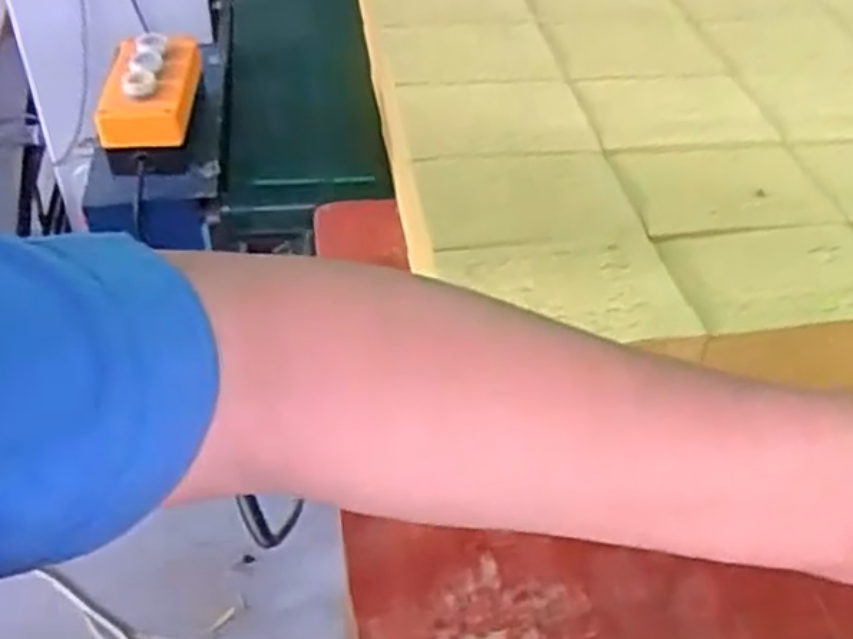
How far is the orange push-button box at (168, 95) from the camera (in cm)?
84.6
